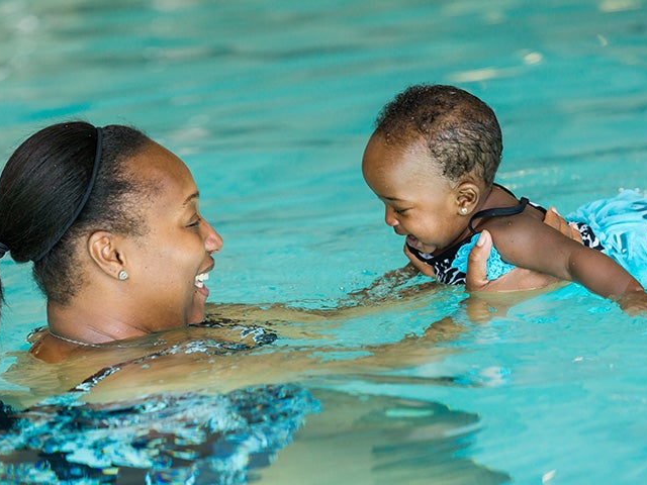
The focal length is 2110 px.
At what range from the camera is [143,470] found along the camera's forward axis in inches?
210

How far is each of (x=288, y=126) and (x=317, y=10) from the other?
19.0 ft

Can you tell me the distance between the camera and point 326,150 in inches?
505

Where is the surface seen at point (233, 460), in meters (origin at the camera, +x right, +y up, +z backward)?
(-0.23, -0.55, -5.35)

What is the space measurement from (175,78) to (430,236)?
8.81m

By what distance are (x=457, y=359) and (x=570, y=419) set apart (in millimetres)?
539

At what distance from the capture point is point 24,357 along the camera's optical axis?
653cm

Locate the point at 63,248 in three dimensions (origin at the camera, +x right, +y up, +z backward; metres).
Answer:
(-0.72, -0.02, -5.80)

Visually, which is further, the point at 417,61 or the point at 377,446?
the point at 417,61

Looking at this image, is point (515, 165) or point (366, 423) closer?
point (366, 423)

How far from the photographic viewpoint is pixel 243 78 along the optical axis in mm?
15962

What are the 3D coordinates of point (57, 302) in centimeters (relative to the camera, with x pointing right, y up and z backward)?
(-76, -17, -602)

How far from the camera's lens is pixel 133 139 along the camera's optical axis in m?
6.04

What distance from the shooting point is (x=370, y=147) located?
7496 mm

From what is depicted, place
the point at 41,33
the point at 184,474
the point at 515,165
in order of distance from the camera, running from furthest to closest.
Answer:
the point at 41,33
the point at 515,165
the point at 184,474

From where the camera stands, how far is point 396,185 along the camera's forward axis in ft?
24.2

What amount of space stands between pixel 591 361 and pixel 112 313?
1.43 metres

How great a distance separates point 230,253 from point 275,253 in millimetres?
255

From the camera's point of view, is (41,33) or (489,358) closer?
(489,358)

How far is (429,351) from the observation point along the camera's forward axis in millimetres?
6105

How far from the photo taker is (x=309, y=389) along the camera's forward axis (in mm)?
5844

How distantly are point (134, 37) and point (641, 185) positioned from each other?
28.7 ft

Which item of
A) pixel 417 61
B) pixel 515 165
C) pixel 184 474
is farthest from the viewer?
pixel 417 61
